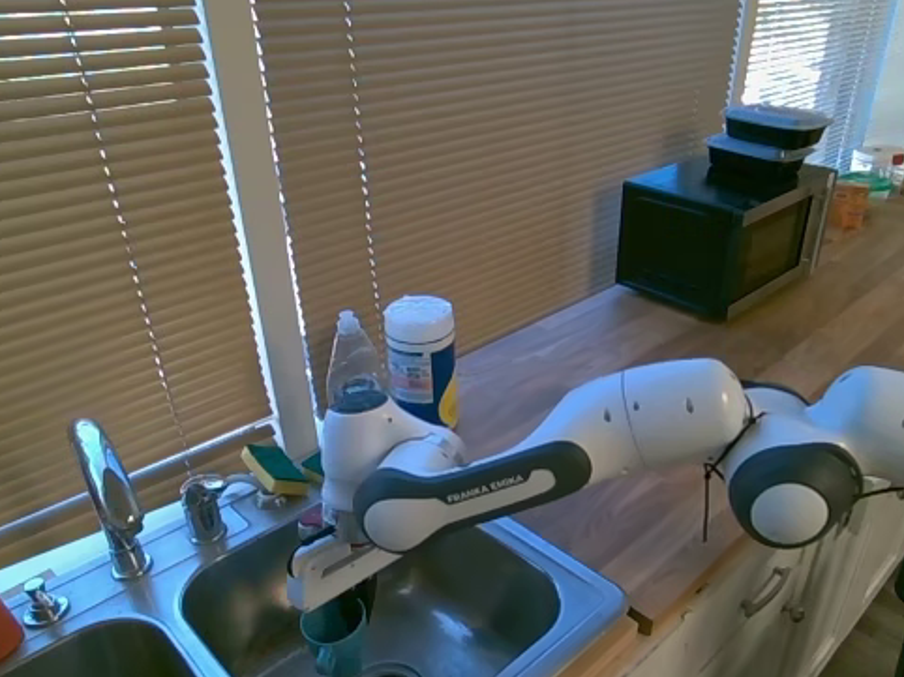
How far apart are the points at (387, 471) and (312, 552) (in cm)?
17.6
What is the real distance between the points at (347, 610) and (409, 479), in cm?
31.0
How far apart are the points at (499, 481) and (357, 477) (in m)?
0.201
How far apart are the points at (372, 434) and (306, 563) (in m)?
0.175
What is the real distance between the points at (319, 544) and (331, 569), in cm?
3.7
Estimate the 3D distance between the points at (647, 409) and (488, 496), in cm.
18.2
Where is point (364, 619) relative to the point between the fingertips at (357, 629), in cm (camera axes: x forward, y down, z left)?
-1.1, -1.6, -1.2
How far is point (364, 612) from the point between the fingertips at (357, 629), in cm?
3.5
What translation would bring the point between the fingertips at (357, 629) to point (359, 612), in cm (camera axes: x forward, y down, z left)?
-2.6, -3.1, -0.7
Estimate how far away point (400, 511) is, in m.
0.774
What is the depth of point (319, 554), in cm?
89.4
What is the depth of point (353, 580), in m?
0.955
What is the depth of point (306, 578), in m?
0.888
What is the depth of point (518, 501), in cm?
76.5
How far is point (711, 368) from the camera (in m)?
0.751
